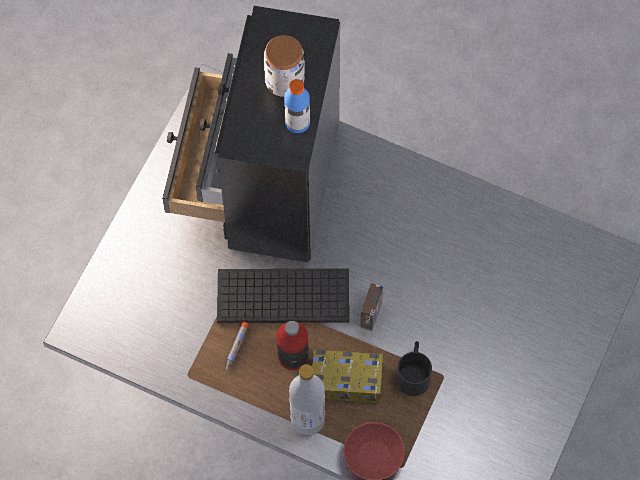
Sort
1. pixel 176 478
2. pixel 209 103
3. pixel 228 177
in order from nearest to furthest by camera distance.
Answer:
1. pixel 228 177
2. pixel 209 103
3. pixel 176 478

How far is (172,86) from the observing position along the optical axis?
546.6 centimetres

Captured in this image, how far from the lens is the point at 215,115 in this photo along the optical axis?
4.312 m

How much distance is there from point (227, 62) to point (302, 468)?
1.185m

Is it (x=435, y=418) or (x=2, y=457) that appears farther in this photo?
(x=2, y=457)

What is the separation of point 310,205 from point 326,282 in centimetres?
26.5

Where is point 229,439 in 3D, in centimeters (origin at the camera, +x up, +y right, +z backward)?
(-51.9, -23.6, -502.9)

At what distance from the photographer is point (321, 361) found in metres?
4.292

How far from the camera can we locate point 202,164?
4.261 metres

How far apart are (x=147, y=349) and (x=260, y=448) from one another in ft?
2.460

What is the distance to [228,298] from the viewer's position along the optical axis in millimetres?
4405

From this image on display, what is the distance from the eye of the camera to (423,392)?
4318 millimetres

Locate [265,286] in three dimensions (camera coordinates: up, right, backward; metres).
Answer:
(-0.106, -0.125, -4.417)

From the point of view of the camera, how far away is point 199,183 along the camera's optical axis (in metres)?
4.241

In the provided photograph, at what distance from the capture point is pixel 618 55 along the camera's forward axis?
5.500 m

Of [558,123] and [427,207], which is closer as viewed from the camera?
[427,207]

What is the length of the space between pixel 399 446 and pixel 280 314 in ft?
1.356
